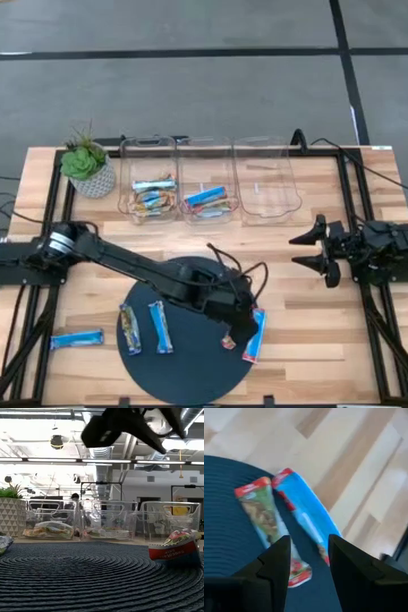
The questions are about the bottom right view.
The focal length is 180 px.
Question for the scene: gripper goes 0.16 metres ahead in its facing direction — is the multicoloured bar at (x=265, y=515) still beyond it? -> No.
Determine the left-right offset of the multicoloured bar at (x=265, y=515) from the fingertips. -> 4.3 centimetres left.
